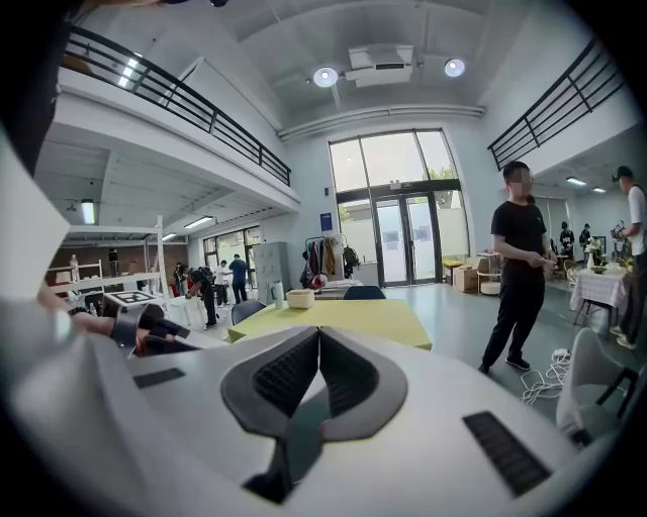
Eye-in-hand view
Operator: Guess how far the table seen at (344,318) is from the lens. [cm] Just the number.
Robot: 94
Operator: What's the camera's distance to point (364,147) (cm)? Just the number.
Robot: 383
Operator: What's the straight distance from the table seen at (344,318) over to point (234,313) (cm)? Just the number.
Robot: 85
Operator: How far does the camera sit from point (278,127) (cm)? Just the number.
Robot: 358
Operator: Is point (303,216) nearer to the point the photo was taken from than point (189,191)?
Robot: no
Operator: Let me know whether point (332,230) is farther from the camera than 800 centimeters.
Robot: no
